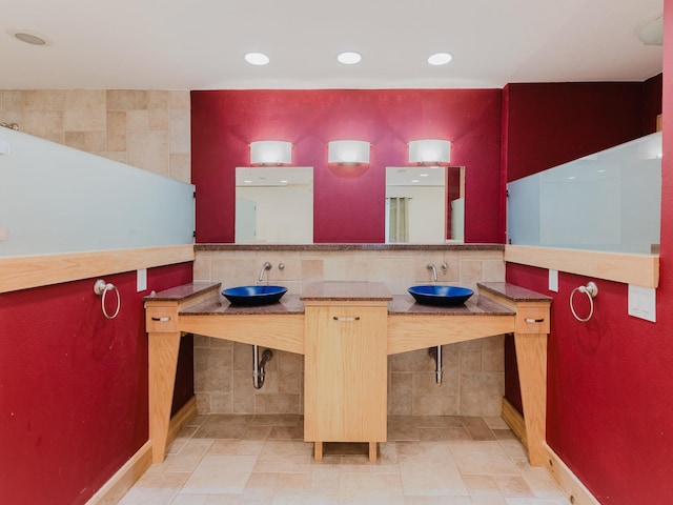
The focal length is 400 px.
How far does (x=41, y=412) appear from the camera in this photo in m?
1.42

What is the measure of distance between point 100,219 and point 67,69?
1.36 m

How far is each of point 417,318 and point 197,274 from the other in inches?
60.3

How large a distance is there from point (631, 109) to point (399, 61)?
62.7 inches

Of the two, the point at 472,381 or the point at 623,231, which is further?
the point at 472,381

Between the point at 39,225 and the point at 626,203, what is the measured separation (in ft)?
7.17

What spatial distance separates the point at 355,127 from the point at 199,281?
151 centimetres

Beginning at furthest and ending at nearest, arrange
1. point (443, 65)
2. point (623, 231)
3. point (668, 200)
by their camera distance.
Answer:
point (443, 65) > point (623, 231) > point (668, 200)

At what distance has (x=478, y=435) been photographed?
2.48 meters

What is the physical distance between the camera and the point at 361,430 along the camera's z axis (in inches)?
82.2

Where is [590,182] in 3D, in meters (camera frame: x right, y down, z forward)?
(1.13, -0.31, 1.79)

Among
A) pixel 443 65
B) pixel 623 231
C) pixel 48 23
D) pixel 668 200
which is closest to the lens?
pixel 668 200

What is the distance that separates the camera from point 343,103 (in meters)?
2.76

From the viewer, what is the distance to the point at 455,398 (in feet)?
8.96

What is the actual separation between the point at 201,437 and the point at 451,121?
2.61 meters

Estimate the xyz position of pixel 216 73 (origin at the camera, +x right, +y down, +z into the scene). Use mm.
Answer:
(-753, -1122, 2510)

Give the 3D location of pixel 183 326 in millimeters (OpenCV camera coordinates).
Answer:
(-813, 394, 2131)

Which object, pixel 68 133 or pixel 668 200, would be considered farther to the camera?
pixel 68 133

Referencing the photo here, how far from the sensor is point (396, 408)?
2.73 m

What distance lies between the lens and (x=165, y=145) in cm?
279

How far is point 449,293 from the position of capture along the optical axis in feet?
8.35

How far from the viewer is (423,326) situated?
212 centimetres

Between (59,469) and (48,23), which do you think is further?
(48,23)
